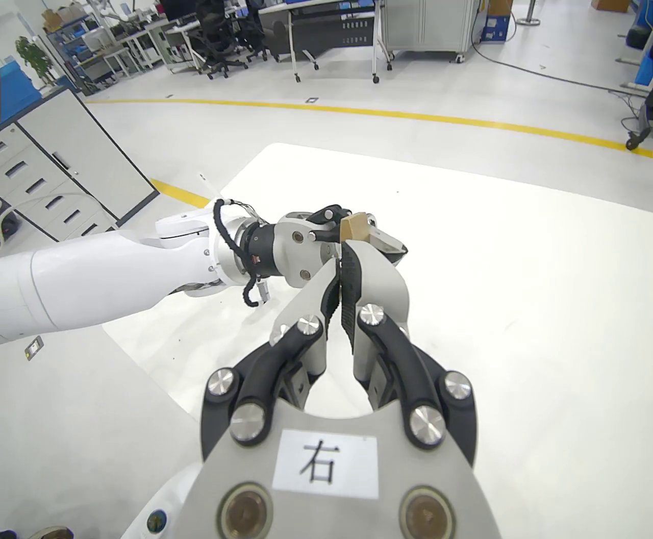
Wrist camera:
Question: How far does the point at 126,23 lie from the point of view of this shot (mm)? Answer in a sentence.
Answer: The camera sees the point at 126,23 at a depth of 3699 mm.

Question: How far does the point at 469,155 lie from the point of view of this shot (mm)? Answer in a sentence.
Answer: The camera sees the point at 469,155 at a depth of 1523 mm.

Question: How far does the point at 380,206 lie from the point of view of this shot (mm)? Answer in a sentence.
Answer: The camera sees the point at 380,206 at a depth of 473 mm.

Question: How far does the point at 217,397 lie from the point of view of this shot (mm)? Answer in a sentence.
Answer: The camera sees the point at 217,397 at a depth of 66 mm.

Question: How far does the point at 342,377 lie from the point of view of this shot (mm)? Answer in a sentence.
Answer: The camera sees the point at 342,377 at a depth of 322 mm.

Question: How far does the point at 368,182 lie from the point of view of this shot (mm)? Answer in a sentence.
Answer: The camera sees the point at 368,182 at a depth of 515 mm.

